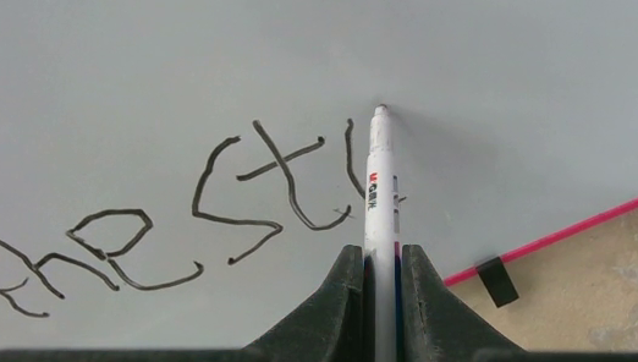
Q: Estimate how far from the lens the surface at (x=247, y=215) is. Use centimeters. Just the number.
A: 22.2
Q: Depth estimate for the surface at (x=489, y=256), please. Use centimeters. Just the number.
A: 25.1
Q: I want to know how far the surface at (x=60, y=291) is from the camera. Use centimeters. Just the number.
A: 24.4
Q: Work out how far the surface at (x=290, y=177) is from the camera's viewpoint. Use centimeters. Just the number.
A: 21.3
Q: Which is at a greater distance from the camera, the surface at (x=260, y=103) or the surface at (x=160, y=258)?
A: surface at (x=160, y=258)
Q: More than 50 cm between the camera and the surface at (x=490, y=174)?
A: no
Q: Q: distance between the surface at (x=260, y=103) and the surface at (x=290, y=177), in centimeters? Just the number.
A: 3.4
